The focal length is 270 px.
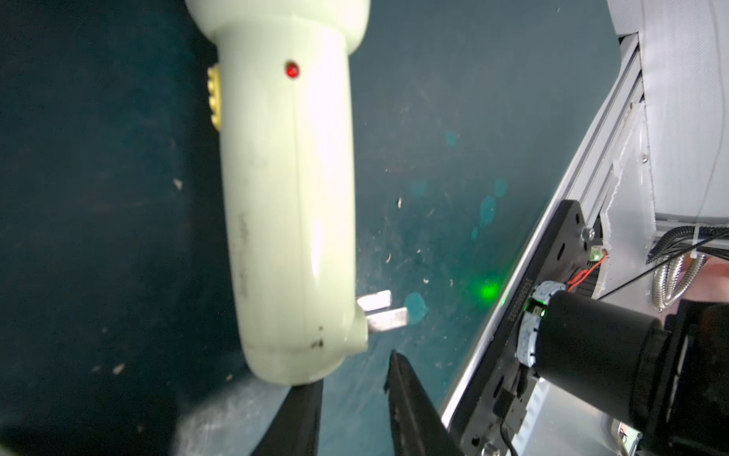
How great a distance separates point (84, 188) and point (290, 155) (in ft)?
0.19

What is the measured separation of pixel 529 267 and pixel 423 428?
18.5cm

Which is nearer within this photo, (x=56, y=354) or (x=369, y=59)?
(x=56, y=354)

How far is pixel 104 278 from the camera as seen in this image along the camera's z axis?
72mm

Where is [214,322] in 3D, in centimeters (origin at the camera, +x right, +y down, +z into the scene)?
(-5.1, 3.0, 9.0)

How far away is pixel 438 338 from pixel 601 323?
4.06 inches

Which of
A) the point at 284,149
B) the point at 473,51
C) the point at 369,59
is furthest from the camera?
the point at 473,51

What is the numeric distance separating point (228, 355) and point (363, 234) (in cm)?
6.8

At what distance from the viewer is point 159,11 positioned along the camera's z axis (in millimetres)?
70

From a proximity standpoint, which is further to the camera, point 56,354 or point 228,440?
point 228,440

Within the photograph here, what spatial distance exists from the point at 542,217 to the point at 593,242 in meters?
0.11

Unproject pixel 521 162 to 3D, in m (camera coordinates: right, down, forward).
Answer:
(0.110, -0.043, 0.188)

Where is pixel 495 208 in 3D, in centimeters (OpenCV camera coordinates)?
(8.6, -1.3, 17.7)

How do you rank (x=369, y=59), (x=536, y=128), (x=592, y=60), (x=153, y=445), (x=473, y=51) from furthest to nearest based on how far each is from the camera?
(x=592, y=60) → (x=536, y=128) → (x=473, y=51) → (x=369, y=59) → (x=153, y=445)

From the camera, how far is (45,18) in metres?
0.06

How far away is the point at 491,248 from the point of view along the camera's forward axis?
181 mm

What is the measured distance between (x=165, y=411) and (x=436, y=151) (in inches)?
5.80

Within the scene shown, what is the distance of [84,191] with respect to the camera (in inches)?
2.64

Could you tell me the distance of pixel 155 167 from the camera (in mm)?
75

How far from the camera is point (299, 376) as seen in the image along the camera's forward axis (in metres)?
0.07

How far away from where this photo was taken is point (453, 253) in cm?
15.9

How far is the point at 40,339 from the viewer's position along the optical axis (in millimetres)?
67
